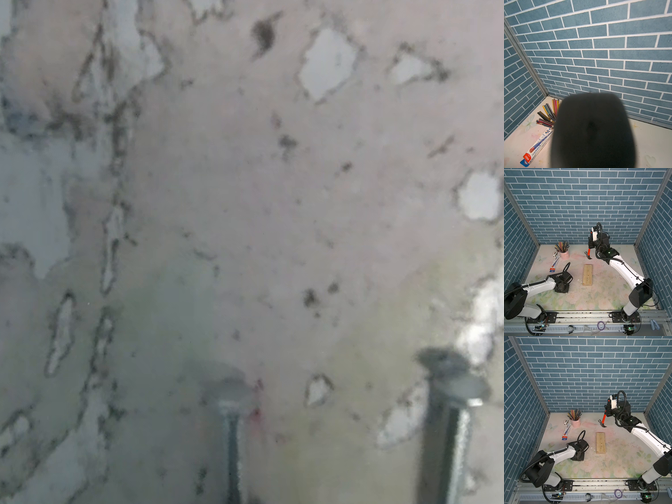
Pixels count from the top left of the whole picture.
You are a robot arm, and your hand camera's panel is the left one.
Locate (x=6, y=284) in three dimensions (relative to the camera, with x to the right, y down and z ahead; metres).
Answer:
(-0.035, 0.004, 0.082)

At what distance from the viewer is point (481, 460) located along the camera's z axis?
92 mm

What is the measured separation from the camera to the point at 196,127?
0.076 meters

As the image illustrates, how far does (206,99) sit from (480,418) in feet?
0.190

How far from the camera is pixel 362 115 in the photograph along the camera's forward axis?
0.076 metres

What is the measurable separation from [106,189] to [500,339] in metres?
0.057

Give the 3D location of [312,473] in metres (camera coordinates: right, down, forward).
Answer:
(0.009, 0.031, 0.092)

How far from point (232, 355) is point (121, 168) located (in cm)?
2.9

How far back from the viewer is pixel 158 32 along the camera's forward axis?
0.236ft

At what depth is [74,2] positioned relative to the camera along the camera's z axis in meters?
0.071

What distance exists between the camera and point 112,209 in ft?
0.260

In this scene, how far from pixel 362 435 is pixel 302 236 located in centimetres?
3.0

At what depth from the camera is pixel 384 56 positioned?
0.073 m

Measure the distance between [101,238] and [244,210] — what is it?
0.065ft

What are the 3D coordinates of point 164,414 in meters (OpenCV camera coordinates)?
(-0.013, 0.022, 0.089)

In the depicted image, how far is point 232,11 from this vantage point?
7.1 cm

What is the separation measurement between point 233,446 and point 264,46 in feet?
0.176

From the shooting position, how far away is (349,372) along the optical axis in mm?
87
